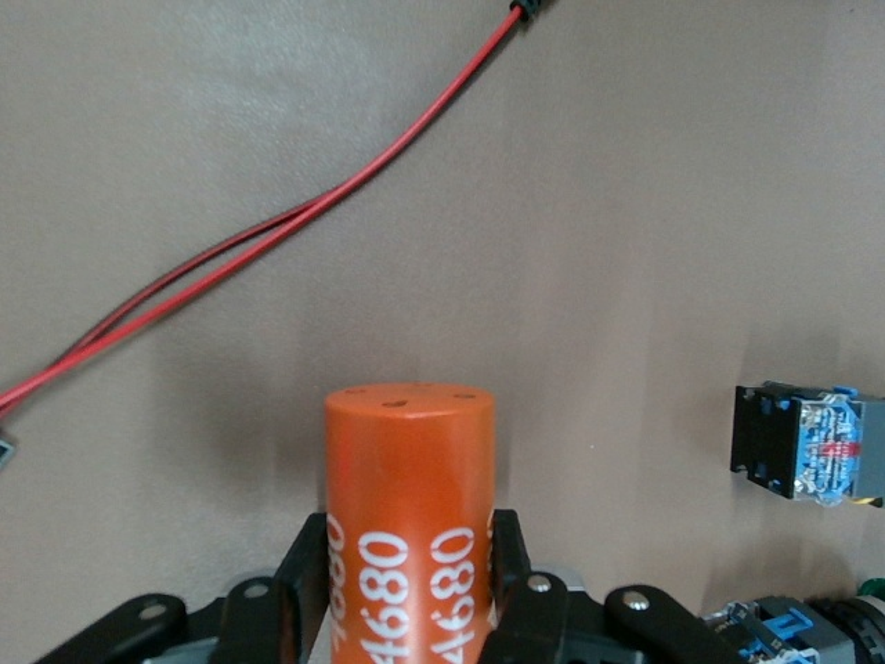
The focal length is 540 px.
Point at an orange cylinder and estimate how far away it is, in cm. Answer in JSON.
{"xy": [410, 446], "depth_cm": 12.4}
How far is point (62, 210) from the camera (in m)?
0.14
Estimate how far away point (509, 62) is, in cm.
16.7
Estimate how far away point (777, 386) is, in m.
0.18
